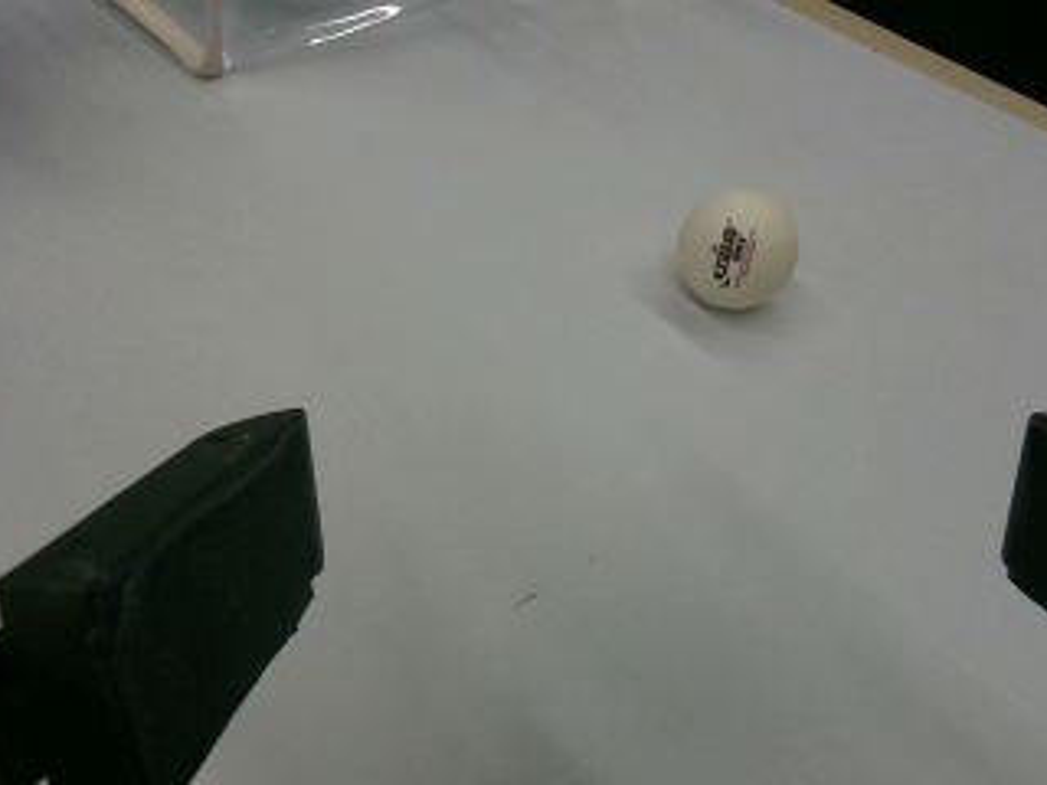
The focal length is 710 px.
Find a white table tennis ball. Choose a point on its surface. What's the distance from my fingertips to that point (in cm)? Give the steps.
Where the fingertips would meet: at (657, 433), depth ~ 11.2 cm
White table tennis ball: at (737, 240), depth ~ 21.8 cm
Forward = object depth - fingertip depth = 21.8 - 11.2 = 10.6 cm
Right of the fingertips ~ 3.3 cm
Down from the fingertips ~ -5.3 cm
Straight-line distance = sqrt(forward**2 + right**2 + down**2) = sqrt(10.6**2 + 3.3**2 + (-5.3)**2) = 12.3 cm
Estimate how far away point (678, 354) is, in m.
0.23
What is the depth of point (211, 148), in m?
0.26
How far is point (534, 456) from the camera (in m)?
0.19
